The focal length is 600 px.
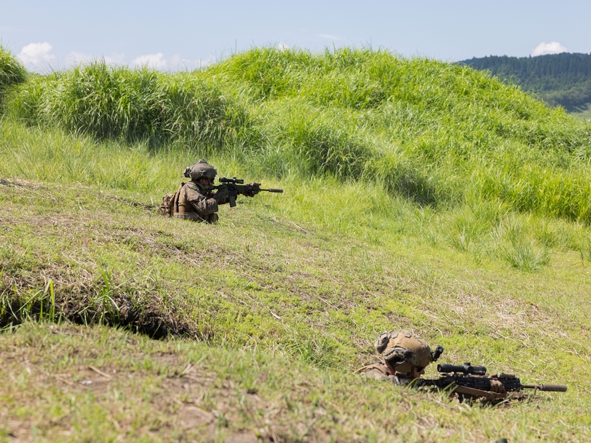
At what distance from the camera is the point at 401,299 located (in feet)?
19.4

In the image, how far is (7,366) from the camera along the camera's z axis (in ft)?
9.25

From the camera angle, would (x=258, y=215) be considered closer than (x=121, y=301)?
No

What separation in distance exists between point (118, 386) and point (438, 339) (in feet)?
10.7

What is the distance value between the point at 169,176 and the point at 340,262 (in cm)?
497

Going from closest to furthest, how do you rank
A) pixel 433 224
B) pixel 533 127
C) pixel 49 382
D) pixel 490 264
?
1. pixel 49 382
2. pixel 490 264
3. pixel 433 224
4. pixel 533 127

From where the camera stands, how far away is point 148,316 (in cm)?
423

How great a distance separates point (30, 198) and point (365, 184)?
6.74 m

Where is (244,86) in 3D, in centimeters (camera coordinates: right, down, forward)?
(-138, -372, 1647)

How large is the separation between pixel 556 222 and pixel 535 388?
8303 millimetres

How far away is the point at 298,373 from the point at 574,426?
5.93 ft

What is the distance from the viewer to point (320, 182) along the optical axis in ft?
38.7

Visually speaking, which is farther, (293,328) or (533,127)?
(533,127)

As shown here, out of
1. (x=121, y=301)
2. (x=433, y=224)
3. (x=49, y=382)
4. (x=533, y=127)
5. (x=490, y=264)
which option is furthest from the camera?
(x=533, y=127)

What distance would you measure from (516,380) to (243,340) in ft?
6.37

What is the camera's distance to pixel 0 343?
309cm

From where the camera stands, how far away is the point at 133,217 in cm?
689

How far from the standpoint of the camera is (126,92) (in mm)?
12932

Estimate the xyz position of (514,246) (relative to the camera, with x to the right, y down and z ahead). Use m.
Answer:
(3.36, 0.39, 9.19)

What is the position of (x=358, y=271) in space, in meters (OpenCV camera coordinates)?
(0.67, 0.53, 6.40)

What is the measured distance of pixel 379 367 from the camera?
4125 millimetres

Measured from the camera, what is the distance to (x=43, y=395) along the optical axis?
252 centimetres

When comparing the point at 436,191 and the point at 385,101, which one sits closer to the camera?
the point at 436,191
